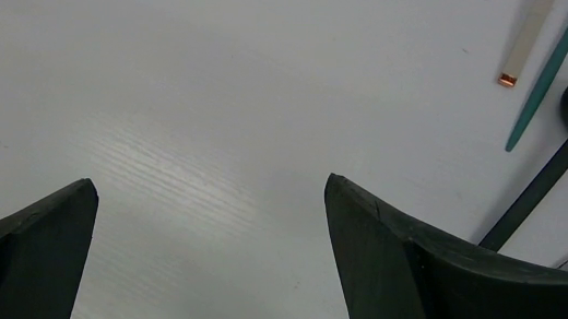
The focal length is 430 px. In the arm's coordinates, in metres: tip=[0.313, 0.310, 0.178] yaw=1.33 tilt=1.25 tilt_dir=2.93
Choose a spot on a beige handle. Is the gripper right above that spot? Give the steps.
Beige handle: at (534, 31)
Going straight down, the gripper lands at: (240, 243)
Offset right in the image ≈ 0.217 m
Offset up in the image ≈ 0.143 m
Image right, in the arm's axes = (cos(yaw), sin(yaw)) = (cos(1.33), sin(1.33)) = (0.238, 0.971)
Image up, in the arm's axes = (-sin(yaw), cos(yaw)) = (-0.971, 0.238)
Move = offset right × image right + offset up × image up = 0.217 × (0.238, 0.971) + 0.143 × (-0.971, 0.238) = (-0.087, 0.245) m
New position = tip + move = (0.313, 0.310) + (-0.087, 0.245) = (0.226, 0.555) m
Length of the move = √((-0.087)² + 0.245²) = 0.260 m
Lined up (within 0.02 m)? 0.260 ≥ 0.02, so no
